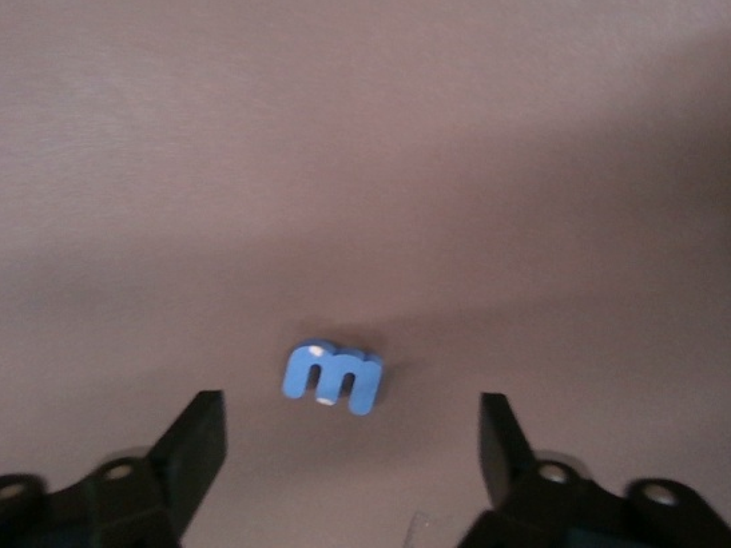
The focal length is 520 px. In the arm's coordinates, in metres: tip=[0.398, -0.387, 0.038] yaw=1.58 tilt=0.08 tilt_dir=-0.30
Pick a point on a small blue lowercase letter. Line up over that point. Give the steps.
Small blue lowercase letter: pixel (334, 380)
Spot straight below the gripper: (359, 376)
Gap right in the image ≈ -0.010 m
Gap up in the image ≈ -0.001 m
Image right, in the arm's axes = (cos(yaw), sin(yaw)) = (cos(1.58), sin(1.58)) = (-0.009, 1.000)
Image up, in the arm's axes = (-sin(yaw), cos(yaw)) = (-1.000, -0.009)
Move = gap right * image right + gap up * image up = -0.010 * (-0.009, 1.000) + (-0.001) * (-1.000, -0.009) = (0.001, -0.010) m
Goal = tip + move = (0.398, -0.387) + (0.001, -0.010) = (0.399, -0.397) m
Distance to move = sqrt(0.001^2 + (-0.010)^2) = 0.010 m
Lined up before moving (within 0.02 m)? 0.010 < 0.02, so yes
